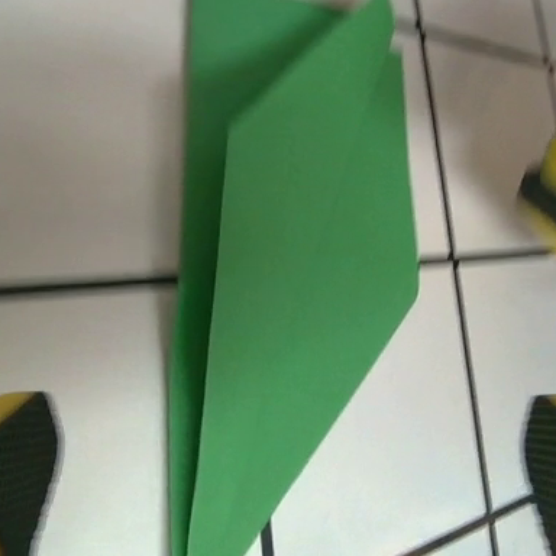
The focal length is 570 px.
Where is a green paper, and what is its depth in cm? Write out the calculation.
Location: (300, 277)
Edges: (284, 494), (311, 2)
Size in the image = sqrt((311 - 284)^2 + (494 - 2)^2) = 493 px
True size ≈ 16.8 cm
Distance from the camera = focal length * true size / size in the image = 570 * 16.8 / 493 = 19.4 cm
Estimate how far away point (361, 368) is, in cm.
19.6
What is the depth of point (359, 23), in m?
0.197
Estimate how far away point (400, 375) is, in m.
0.207
